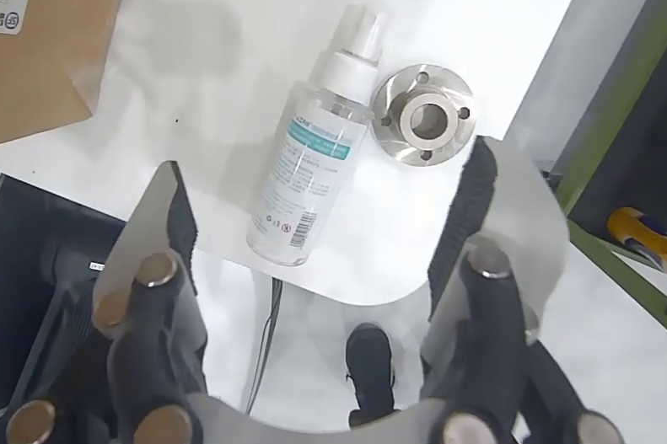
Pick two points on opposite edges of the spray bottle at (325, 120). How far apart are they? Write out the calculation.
True size ≈ 14.5 cm
Endpoints: (275, 262), (366, 7)
Apparent size = sqrt((366 - 275)^2 + (262 - 7)^2) = 271 px
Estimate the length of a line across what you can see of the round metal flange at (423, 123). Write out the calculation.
True size ≈ 5.7 cm
Endpoints: (419, 64), (427, 165)
Apparent size = sqrt((427 - 419)^2 + (165 - 64)^2) = 101 px
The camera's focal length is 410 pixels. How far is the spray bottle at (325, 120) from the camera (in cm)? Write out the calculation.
Depth = focal length * true size / apparent size = 410 * 14.5 / 271 = 21.9 cm
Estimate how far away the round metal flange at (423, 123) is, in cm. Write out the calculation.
Depth = focal length * true size / apparent size = 410 * 5.7 / 101 = 23.1 cm
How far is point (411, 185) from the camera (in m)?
0.239
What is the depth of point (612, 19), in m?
0.756
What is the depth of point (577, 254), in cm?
90.0
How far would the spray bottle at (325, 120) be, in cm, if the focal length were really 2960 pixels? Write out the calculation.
Depth = focal length * true size / apparent size = 2960 * 14.5 / 271 = 158.4 cm
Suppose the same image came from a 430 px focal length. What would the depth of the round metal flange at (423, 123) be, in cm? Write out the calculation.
Depth = focal length * true size / apparent size = 430 * 5.7 / 101 = 24.3 cm
